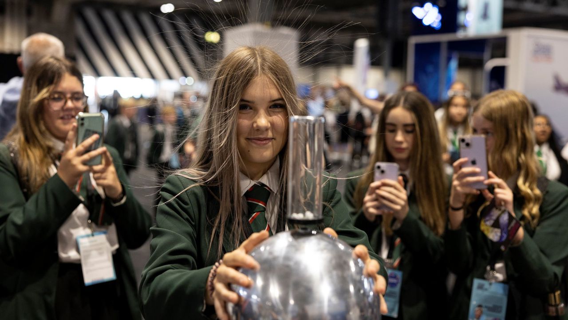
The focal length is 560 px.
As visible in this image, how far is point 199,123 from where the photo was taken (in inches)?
59.1

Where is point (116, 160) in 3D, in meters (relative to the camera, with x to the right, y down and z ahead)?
(-0.73, 0.00, 2.45)

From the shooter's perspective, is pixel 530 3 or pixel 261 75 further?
pixel 530 3

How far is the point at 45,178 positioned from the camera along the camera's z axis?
216cm

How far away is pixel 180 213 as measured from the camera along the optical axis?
1.36 meters

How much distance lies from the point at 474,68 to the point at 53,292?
2864 centimetres

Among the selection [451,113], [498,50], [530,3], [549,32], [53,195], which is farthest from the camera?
[530,3]

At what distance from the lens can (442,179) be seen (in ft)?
8.17

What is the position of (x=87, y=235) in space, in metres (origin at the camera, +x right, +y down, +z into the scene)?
(-0.75, 0.29, 2.14)

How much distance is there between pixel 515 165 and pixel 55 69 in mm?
1930

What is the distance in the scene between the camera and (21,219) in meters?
1.99

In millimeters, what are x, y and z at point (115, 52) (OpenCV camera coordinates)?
(-7159, -4544, 23719)

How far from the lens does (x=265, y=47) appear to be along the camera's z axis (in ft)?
4.80

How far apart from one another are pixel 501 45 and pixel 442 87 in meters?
1.20

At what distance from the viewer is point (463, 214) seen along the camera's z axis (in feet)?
7.41

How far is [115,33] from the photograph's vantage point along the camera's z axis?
2345cm

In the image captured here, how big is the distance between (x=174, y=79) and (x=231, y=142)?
2460 cm

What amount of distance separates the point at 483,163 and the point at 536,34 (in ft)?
17.6

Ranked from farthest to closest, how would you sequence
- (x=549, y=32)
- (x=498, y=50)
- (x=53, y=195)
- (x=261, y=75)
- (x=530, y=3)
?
(x=530, y=3)
(x=498, y=50)
(x=549, y=32)
(x=53, y=195)
(x=261, y=75)

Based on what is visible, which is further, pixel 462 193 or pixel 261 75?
pixel 462 193

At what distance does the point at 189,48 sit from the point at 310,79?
484 mm

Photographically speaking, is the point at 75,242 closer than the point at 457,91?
Yes

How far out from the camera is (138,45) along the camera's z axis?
79.0 feet
